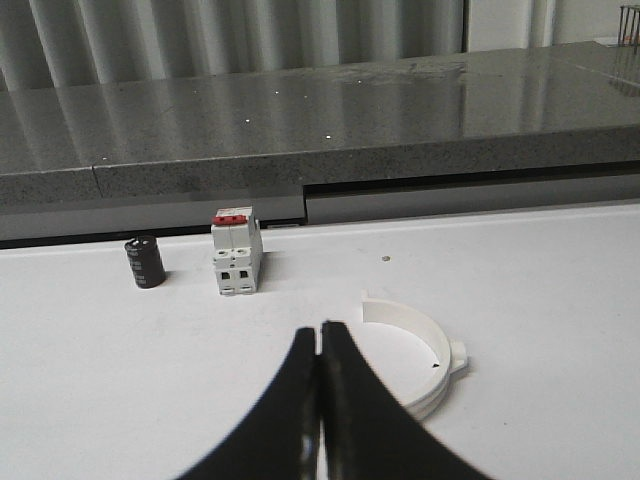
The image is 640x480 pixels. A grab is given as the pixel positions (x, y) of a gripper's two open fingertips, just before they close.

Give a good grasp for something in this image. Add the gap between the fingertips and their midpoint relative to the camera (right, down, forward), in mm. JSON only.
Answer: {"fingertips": [[420, 350], [467, 341]], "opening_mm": 38, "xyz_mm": [98, 90, 380]}

